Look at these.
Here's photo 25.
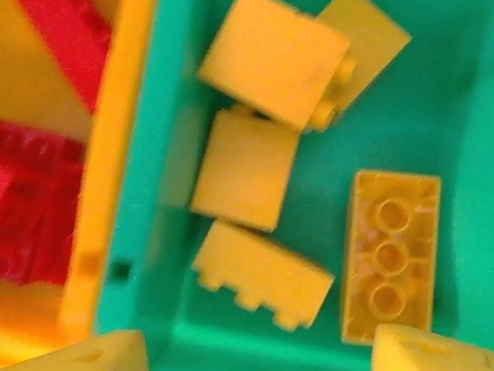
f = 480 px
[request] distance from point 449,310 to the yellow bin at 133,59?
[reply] 13.6 cm
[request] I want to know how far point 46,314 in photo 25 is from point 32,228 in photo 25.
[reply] 3.4 cm
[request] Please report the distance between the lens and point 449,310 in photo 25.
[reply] 16.9 cm
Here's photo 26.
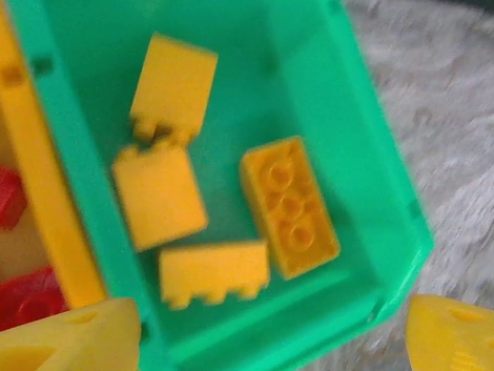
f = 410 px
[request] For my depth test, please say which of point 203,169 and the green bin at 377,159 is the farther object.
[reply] point 203,169
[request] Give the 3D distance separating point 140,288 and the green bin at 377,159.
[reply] 10.3 cm
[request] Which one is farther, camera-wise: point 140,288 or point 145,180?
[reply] point 145,180
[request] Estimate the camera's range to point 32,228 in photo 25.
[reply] 18.9 cm
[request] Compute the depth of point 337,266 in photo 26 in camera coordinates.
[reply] 21.8 cm
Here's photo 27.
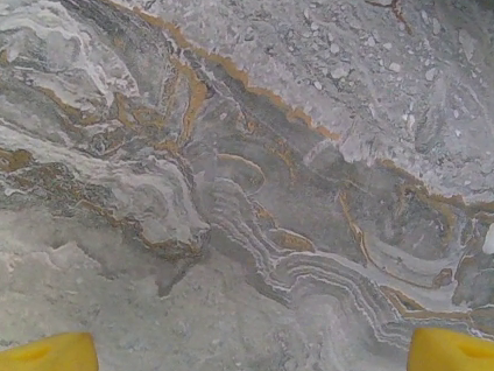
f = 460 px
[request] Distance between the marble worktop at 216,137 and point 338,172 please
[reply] 4.3 cm
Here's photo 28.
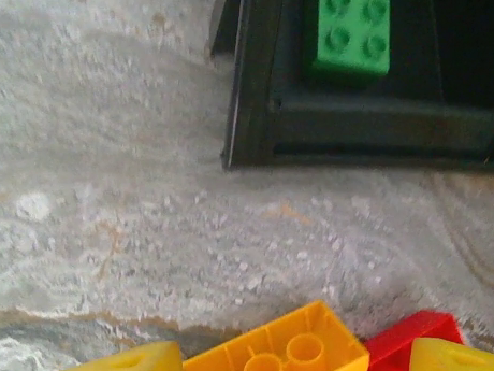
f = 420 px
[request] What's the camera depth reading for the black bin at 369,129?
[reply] 14.3 cm
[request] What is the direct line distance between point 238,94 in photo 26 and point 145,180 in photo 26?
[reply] 8.0 cm
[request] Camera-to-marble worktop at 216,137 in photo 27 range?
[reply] 13.2 cm
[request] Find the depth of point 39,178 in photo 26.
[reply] 12.9 cm
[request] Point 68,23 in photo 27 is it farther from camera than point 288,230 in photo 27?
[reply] no
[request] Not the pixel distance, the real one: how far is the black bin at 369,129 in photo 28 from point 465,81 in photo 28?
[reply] 6.7 cm
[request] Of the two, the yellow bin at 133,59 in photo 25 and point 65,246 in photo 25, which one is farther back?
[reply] point 65,246 in photo 25
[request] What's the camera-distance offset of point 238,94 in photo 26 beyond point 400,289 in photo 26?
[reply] 4.6 cm
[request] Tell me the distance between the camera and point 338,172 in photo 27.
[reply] 14.8 cm
